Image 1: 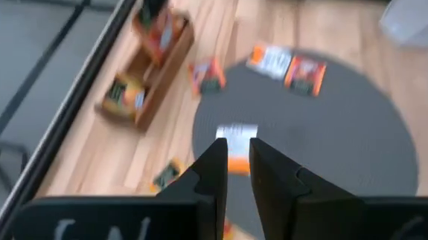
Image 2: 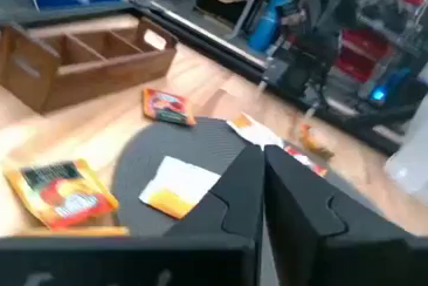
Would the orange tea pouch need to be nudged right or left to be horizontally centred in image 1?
left
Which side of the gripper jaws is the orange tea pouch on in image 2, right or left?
left
